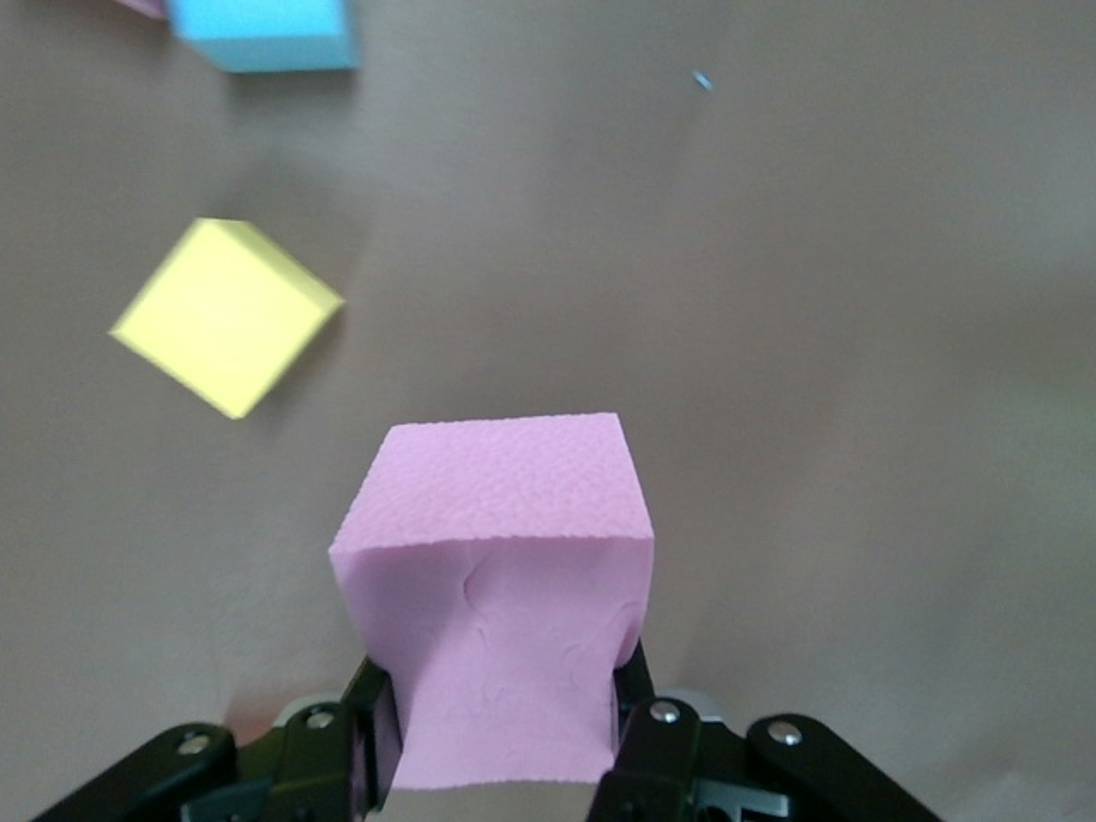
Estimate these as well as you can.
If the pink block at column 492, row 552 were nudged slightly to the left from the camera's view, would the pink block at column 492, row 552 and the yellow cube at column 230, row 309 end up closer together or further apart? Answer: closer together
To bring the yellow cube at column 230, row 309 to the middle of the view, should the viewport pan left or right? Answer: left
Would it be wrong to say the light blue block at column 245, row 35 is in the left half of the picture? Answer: no
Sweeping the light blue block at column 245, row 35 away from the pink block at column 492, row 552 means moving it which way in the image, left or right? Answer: left
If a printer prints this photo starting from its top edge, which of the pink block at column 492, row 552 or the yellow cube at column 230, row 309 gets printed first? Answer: the yellow cube
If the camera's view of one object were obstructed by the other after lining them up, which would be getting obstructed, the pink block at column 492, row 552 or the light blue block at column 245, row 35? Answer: the light blue block
